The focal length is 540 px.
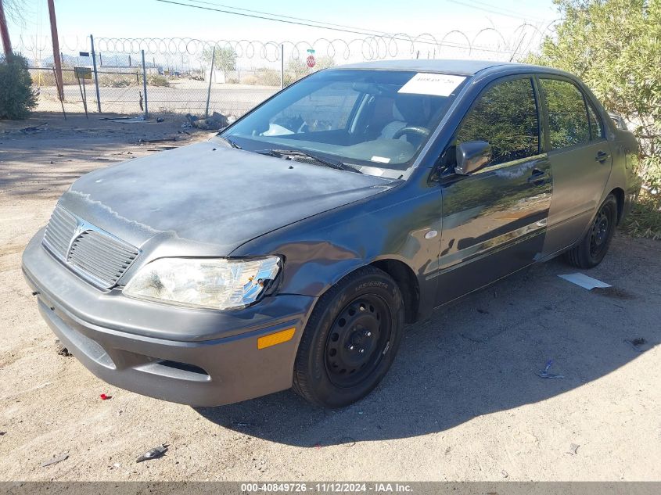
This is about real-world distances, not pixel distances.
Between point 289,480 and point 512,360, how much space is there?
1.80 metres

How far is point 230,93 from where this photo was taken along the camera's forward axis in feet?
89.6

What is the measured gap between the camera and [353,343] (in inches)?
113

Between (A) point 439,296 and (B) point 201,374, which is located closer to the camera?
(B) point 201,374

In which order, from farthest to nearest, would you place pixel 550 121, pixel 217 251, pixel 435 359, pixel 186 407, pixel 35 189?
pixel 35 189 > pixel 550 121 > pixel 435 359 > pixel 186 407 > pixel 217 251

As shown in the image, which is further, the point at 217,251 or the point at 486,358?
the point at 486,358

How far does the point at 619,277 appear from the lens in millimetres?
5141

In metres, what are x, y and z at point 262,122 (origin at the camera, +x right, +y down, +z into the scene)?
(-0.51, -0.93, 4.02)

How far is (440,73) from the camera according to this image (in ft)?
12.0

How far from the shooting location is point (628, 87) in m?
6.58

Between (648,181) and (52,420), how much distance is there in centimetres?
684

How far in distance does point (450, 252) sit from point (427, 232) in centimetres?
30

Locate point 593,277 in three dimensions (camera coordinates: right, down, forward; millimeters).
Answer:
(2476, 287, 5090)

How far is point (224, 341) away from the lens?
226cm

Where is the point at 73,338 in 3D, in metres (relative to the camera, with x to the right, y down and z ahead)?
(-1.24, 0.44, 2.62)

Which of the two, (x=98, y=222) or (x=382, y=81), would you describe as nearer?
(x=98, y=222)

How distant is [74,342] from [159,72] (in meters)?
49.7

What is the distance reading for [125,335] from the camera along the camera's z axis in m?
2.30

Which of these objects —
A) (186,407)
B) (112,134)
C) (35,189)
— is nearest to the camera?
(186,407)

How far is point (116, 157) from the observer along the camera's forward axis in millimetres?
10125

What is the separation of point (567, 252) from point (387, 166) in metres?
2.81

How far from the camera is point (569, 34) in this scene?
8047 mm

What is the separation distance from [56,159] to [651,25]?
9.40 m
